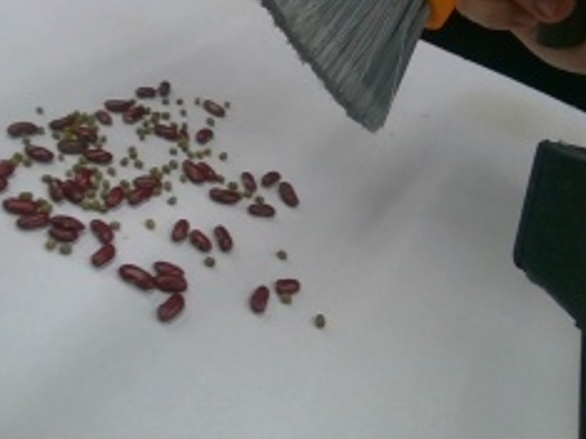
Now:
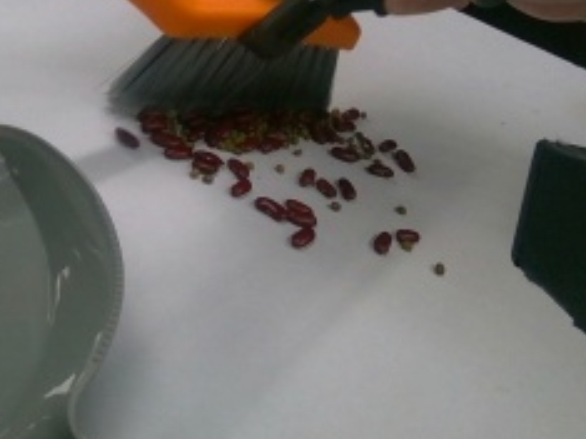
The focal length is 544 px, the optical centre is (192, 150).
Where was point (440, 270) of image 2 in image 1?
[320, 323]
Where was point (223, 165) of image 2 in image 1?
[84, 230]
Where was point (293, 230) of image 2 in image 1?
[160, 300]
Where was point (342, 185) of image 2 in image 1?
[218, 235]
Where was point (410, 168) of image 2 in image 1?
[293, 202]
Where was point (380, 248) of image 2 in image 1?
[257, 306]
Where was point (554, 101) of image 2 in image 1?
[444, 102]
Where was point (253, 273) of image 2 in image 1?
[111, 362]
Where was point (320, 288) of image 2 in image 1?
[188, 368]
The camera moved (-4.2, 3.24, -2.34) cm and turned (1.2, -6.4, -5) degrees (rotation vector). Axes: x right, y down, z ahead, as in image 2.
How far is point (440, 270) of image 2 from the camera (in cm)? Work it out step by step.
Same point in image 1: (320, 323)
Lens distortion: small
Without the rotation = (320, 323) rotated by (-1.2, 6.4, 5) degrees = (370, 355)
Shift in y = 355 - 270 = 85 px
Pixels from centre = 355 - 150 = 205 px
Depth = (focal length · move down - pixels from centre · move ahead) / shift = (544 · 3.24 - 205 · (-2.34)) / 85 = (1762.56 - (-479.7)) / 85 = 2242.26 / 85 = 26.4 cm
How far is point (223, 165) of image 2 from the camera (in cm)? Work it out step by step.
Same point in image 1: (84, 230)
Lens distortion: small
Without the rotation = (84, 230) rotated by (-1.2, 6.4, 5) degrees = (139, 233)
Shift in x = 139 - 223 = -84 px
Pixels from centre = 139 - 192 = -53 px
Depth = (focal length · move right - pixels from centre · move ahead) / shift = (544 · (-4.2) - (-53) · (-2.34)) / (-84) = (-2284.8 - 124.02) / (-84) = -2408.82 / (-84) = 28.7 cm
